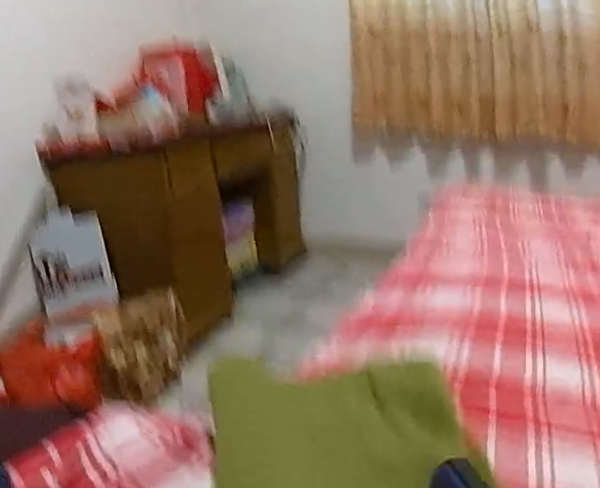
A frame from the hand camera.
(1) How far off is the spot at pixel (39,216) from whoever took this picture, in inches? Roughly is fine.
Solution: 68 inches
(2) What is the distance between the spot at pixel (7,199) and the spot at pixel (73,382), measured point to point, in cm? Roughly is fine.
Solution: 72 centimetres
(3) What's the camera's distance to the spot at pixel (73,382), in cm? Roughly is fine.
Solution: 139 centimetres
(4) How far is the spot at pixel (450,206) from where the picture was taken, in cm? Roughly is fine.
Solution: 125 centimetres
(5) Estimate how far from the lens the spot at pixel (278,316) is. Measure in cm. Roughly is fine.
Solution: 204 centimetres
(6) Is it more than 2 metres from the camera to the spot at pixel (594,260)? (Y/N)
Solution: N
